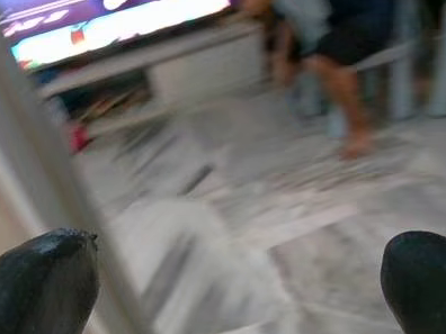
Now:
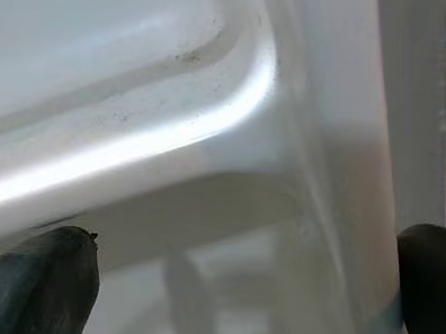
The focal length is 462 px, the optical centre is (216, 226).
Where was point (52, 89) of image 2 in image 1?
out of view
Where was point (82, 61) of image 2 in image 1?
out of view
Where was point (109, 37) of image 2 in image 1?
out of view
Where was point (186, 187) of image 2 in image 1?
out of view
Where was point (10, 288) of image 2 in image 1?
on the gripper
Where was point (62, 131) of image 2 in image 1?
out of view
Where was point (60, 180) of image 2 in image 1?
out of view
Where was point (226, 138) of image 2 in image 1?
out of view
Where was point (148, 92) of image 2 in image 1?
out of view
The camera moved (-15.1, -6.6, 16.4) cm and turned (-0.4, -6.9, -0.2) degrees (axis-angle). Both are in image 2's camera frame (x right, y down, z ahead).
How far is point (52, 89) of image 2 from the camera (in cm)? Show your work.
Match in image 1: out of view, so can't triangulate
Depth ≈ 10.1 cm
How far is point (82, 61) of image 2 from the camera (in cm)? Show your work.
Match in image 1: out of view, so can't triangulate
Depth ≈ 9.9 cm
